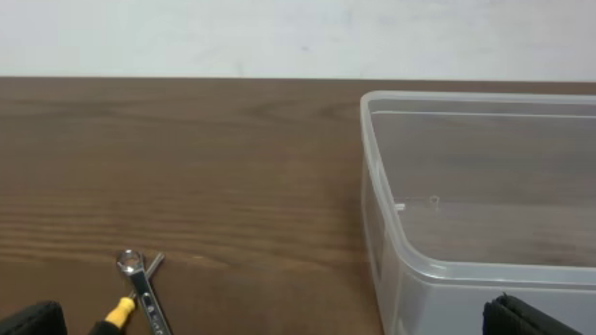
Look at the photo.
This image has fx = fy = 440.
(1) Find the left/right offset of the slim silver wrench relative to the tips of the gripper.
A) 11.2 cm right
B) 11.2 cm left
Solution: B
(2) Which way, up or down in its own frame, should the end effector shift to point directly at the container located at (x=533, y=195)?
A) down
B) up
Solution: A
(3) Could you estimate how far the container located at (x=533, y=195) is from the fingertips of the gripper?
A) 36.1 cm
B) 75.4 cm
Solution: A
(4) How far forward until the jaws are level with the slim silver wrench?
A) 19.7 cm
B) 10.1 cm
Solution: A
